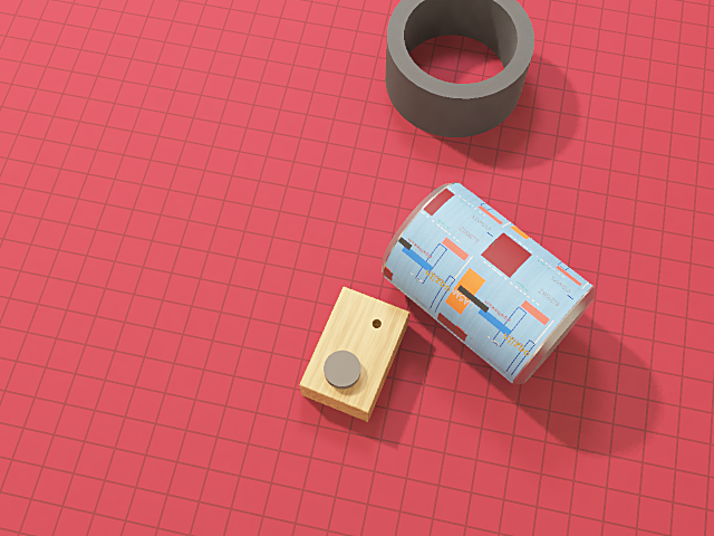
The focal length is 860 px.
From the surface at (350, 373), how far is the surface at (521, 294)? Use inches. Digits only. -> 4.3
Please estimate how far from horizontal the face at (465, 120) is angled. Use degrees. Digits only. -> 90
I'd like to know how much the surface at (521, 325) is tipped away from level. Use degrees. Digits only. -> 32
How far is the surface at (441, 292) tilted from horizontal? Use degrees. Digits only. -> 56
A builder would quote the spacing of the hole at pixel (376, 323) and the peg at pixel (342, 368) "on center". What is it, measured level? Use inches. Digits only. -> 1.4
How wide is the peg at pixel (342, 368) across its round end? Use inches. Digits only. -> 0.9
